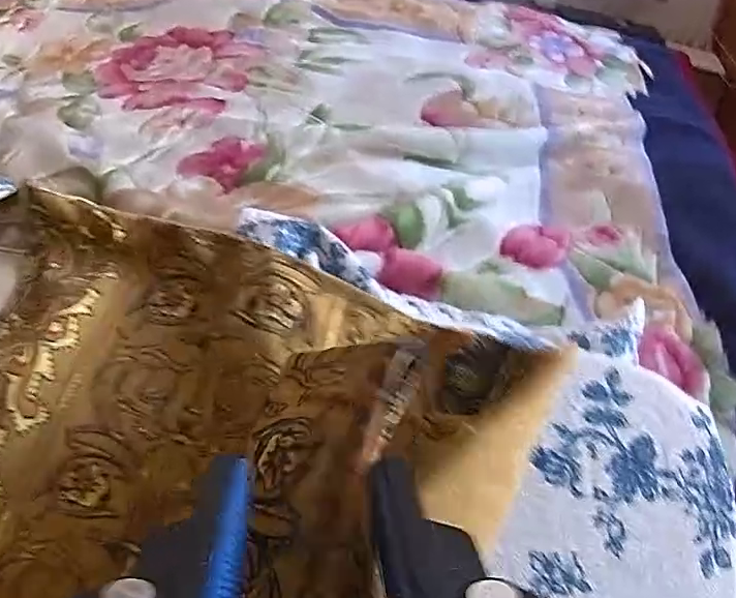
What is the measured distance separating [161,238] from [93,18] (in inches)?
40.05

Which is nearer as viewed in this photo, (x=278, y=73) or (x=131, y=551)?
(x=131, y=551)

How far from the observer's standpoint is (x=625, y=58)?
105.7cm

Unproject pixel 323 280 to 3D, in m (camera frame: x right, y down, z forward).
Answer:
(-0.015, -0.006, 0.223)

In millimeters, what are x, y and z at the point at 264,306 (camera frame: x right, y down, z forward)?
(-35, 3, 215)

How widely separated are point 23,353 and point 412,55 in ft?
2.929

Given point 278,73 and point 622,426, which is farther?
point 278,73

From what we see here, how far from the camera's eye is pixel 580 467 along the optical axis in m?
0.198

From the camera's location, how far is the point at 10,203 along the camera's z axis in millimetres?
255

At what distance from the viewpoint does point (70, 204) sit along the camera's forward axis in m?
0.242

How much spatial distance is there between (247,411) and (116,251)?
0.295 ft

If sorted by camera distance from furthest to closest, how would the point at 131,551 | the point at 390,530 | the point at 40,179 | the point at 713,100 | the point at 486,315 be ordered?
the point at 713,100
the point at 40,179
the point at 486,315
the point at 131,551
the point at 390,530

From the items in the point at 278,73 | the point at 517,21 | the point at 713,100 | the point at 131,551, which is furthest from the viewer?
the point at 713,100

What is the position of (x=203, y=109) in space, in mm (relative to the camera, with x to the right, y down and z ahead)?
(-218, -257, 826)

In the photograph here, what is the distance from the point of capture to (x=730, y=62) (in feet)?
5.096

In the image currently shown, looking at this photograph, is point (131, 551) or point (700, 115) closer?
point (131, 551)

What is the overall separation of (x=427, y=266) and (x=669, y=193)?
39.0 cm

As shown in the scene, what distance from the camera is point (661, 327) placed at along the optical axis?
2.021 ft

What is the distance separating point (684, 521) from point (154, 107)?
0.823 metres

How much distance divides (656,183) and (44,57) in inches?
37.76

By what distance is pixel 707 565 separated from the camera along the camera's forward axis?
17.5 cm

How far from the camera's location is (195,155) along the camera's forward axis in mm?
746

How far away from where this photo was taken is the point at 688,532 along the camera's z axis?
183 millimetres
